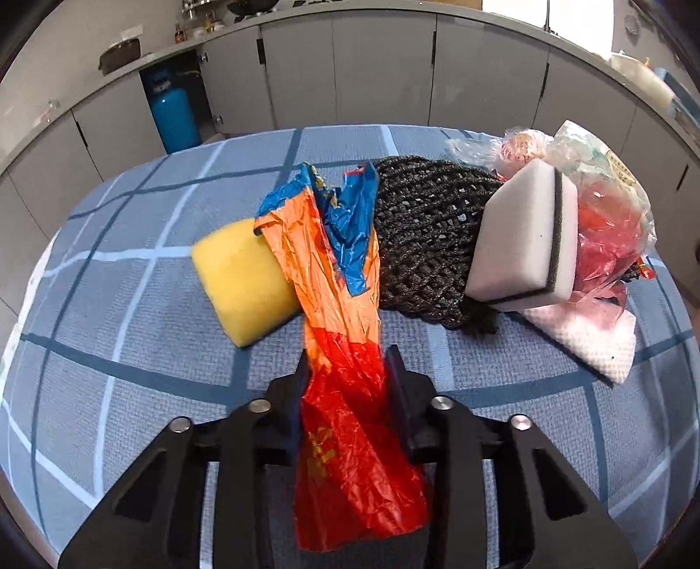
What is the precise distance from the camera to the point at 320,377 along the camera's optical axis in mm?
98

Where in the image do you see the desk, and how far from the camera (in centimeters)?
[131, 280], 16.9 centimeters

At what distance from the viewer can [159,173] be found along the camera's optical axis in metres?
0.274

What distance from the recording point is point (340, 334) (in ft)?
0.346

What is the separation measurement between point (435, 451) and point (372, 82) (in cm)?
121.7

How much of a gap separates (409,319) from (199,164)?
11.82 inches

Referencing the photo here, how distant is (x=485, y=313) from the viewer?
0.424 ft

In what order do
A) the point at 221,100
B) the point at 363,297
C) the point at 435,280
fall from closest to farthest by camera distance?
the point at 363,297 → the point at 435,280 → the point at 221,100

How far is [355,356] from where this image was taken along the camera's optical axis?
0.103m

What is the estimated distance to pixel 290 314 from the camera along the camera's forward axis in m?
0.142

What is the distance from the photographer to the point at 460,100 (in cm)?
79.4

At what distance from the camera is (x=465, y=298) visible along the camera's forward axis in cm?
12.8

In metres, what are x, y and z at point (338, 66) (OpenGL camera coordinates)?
(-0.036, 0.941, -0.862)

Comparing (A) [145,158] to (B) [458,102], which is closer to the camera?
(B) [458,102]

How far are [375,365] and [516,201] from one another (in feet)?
0.296

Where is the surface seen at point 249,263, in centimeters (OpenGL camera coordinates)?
(-5.0, 1.3, -13.3)

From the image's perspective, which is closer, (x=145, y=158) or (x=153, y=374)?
(x=153, y=374)

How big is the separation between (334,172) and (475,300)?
17.0 cm
